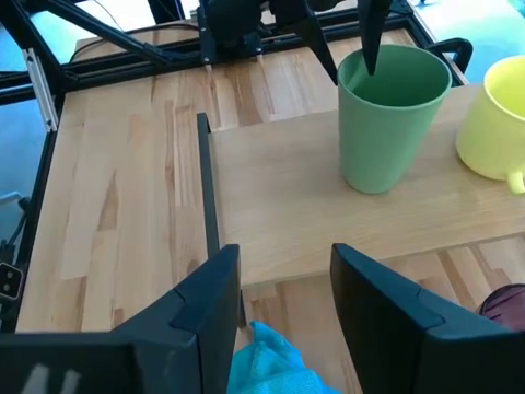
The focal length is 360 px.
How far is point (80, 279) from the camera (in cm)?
51.4
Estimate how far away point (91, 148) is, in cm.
65.6
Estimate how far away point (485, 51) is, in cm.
196.3
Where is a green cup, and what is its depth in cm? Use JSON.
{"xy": [376, 167], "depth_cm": 32.9}
